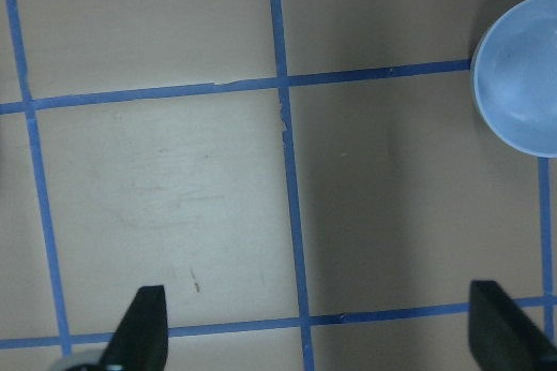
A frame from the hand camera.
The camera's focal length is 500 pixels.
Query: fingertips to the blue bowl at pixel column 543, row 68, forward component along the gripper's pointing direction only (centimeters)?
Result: 30.7 centimeters
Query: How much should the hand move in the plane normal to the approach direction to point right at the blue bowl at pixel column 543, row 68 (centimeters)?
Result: Right 23.1 centimeters; up 6.7 centimeters
